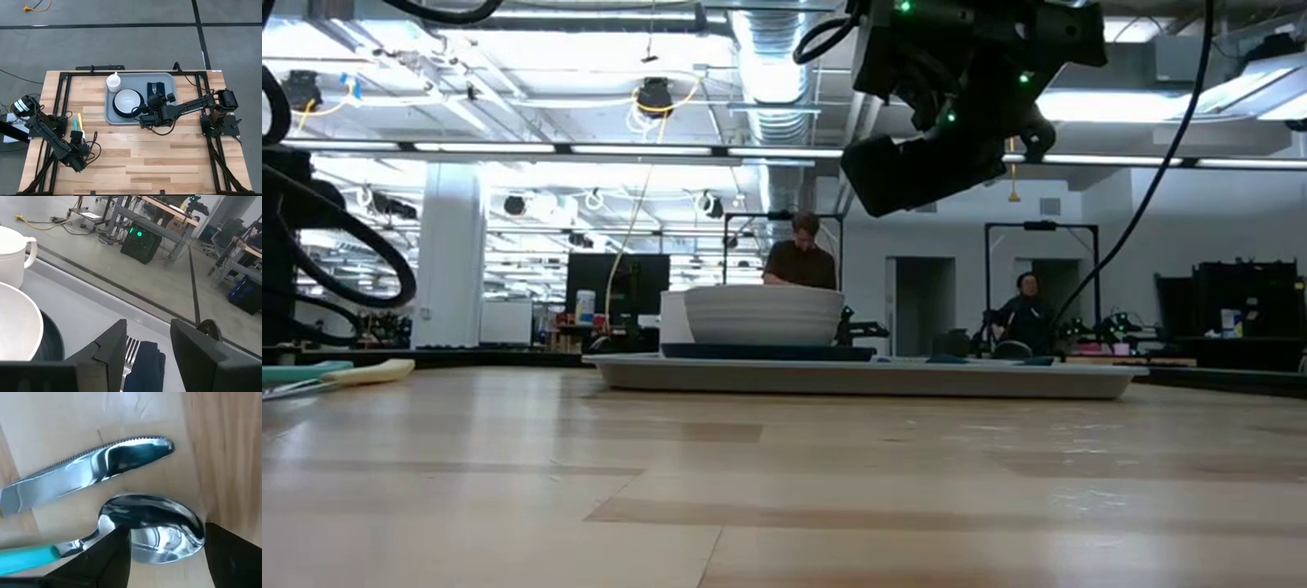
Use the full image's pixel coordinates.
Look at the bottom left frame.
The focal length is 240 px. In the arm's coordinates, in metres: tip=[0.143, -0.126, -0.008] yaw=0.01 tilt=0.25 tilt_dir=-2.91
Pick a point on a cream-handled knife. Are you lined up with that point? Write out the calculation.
Cream-handled knife: pixel (85, 476)
Spot straight below the gripper: (170, 532)
Gap right in the image ≈ -0.045 m
Gap up in the image ≈ 0.022 m
Image right, in the arm's axes = (cos(yaw), sin(yaw)) = (cos(0.01), sin(0.01)) = (1.000, 0.010)
Image up, in the arm's axes = (-sin(yaw), cos(yaw)) = (-0.010, 1.000)
Move = gap right × image right + gap up × image up = -0.045 × (1.000, 0.010) + 0.022 × (-0.010, 1.000) = (-0.045, 0.022) m
Target = tip + move = (0.143, -0.126) + (-0.045, 0.022) = (0.098, -0.104) m
Length of the move = √((-0.045)² + 0.022²) = 0.050 m
Lined up (within 0.02 m)? 0.050 ≥ 0.02, so no
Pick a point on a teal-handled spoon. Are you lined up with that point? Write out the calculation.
Teal-handled spoon: pixel (154, 523)
Spot straight below the gripper: (170, 532)
Gap right in the image ≈ -0.008 m
Gap up in the image ≈ 0.003 m
Image right, in the arm's axes = (cos(yaw), sin(yaw)) = (cos(0.01), sin(0.01)) = (1.000, 0.010)
Image up, in the arm's axes = (-sin(yaw), cos(yaw)) = (-0.010, 1.000)
Move = gap right × image right + gap up × image up = -0.008 × (1.000, 0.010) + 0.003 × (-0.010, 1.000) = (-0.008, 0.003) m
Target = tip + move = (0.143, -0.126) + (-0.008, 0.003) = (0.135, -0.123) m
Length of the move = √((-0.008)² + 0.003²) = 0.009 m
Lined up (within 0.02 m)? 0.009 < 0.02, so yes
